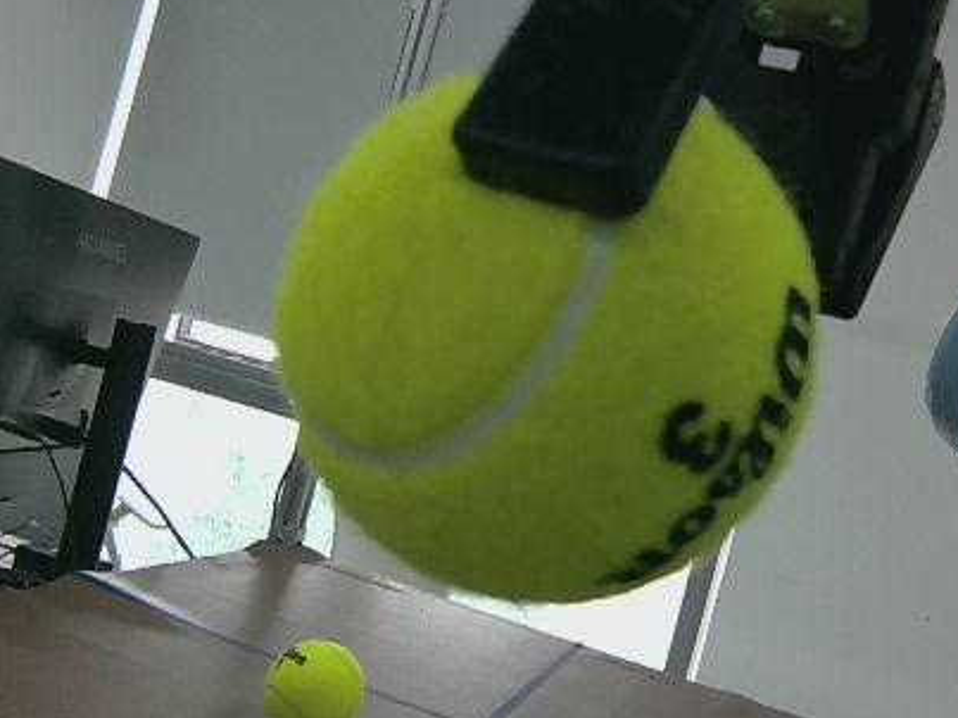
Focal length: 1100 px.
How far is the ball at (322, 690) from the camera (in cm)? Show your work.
Real span ≈ 6.6 cm
Endpoints: (265, 690), (362, 690)
Span in the image = 362 - 265 = 97 px
Distance = focal length · real span / span in the image = 1100 · 6.6 / 97 = 74.8 cm
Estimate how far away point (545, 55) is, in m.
0.13
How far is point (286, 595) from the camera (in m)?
1.13
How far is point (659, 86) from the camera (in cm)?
12.1
